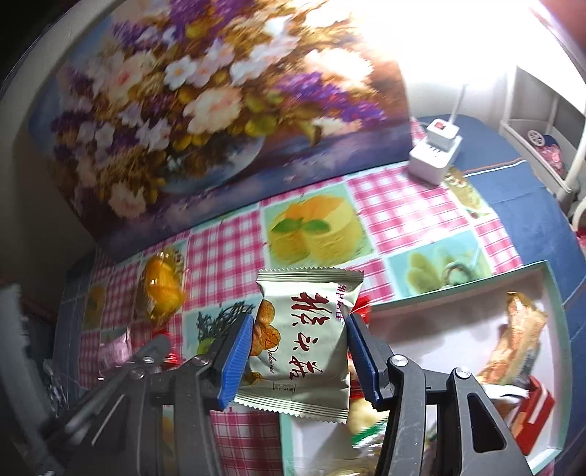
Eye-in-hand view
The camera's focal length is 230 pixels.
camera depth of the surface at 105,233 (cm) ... 31.1
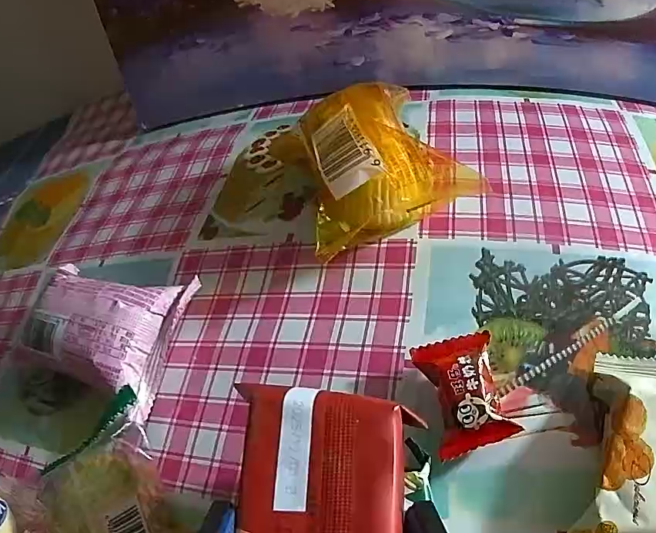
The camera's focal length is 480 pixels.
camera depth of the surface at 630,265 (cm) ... 17.6
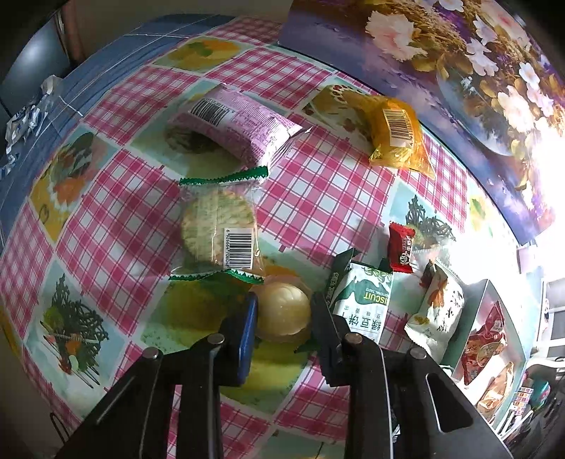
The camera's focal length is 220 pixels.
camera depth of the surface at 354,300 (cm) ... 12.7
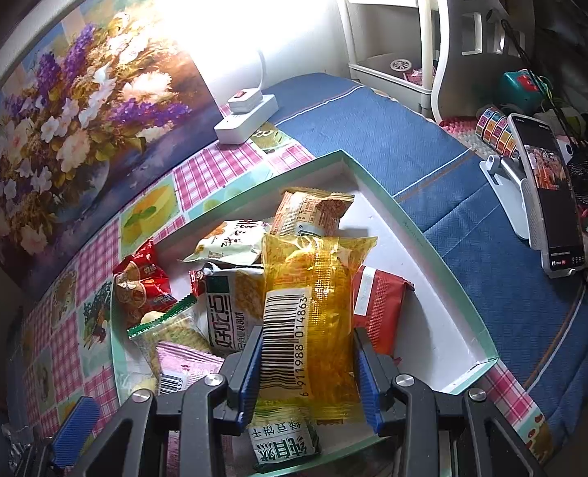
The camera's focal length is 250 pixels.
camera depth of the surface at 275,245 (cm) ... 13.0
